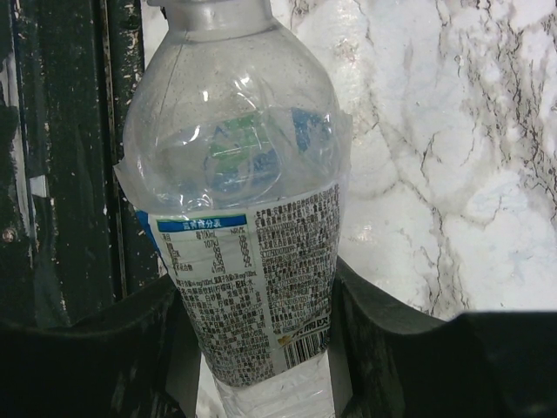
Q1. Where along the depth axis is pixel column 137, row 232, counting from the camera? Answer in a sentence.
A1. Its depth is about 0.265m.

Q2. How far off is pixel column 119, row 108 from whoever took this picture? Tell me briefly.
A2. 0.263m or so.

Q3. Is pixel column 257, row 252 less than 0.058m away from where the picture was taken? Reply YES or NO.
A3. NO

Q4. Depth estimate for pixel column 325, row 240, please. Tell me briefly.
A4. Around 0.092m.

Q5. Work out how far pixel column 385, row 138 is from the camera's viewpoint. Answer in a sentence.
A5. That's 0.229m.

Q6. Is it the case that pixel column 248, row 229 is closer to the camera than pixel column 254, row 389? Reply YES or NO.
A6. YES

